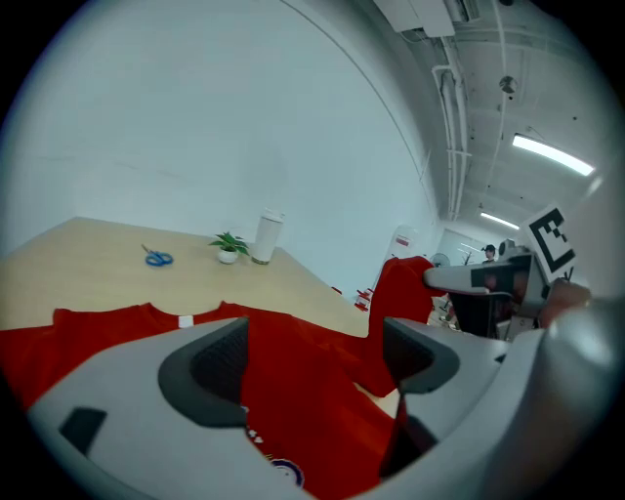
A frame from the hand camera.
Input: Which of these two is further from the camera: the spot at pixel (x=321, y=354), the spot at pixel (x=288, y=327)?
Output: The spot at pixel (x=288, y=327)
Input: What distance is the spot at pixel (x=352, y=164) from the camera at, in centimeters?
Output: 92.0 centimeters
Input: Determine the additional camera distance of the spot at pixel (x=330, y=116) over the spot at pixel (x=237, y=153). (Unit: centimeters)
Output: 16.9 centimeters
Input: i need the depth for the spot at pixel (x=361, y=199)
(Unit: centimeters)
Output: 112.6 centimeters
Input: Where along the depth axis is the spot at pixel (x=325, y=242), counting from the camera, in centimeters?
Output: 104.2 centimeters
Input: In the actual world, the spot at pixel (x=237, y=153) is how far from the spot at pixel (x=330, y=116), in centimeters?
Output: 57.7 centimeters
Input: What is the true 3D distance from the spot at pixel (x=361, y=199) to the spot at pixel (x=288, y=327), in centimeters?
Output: 112.0 centimeters
